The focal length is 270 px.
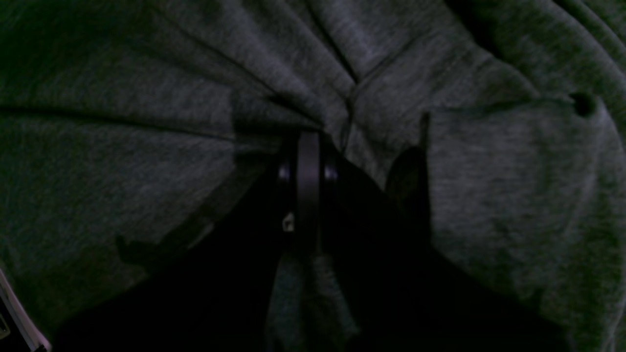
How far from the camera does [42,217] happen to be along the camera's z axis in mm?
136

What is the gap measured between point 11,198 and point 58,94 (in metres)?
0.065

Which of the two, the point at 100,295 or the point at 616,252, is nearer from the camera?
the point at 616,252

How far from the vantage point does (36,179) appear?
0.438 feet

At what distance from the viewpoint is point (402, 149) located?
106 millimetres

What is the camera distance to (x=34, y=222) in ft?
0.451

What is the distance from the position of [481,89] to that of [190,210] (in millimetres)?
131

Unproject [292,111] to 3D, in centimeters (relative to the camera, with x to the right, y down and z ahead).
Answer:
(-0.9, -2.7, 11.2)

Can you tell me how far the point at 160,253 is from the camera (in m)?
0.129

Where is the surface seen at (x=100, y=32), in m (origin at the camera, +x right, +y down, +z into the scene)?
(-0.097, -0.066, 0.121)

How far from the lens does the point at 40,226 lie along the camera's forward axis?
13.7cm

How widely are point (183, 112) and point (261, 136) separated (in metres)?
0.036

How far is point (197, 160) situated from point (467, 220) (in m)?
0.114

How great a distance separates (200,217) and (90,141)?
64 millimetres

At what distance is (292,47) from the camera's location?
0.353 feet

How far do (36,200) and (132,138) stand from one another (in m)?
0.068

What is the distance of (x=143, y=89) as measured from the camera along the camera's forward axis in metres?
0.118

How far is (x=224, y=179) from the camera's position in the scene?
0.119 meters

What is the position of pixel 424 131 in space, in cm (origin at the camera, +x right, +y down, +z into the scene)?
(4.3, -1.7, 10.3)
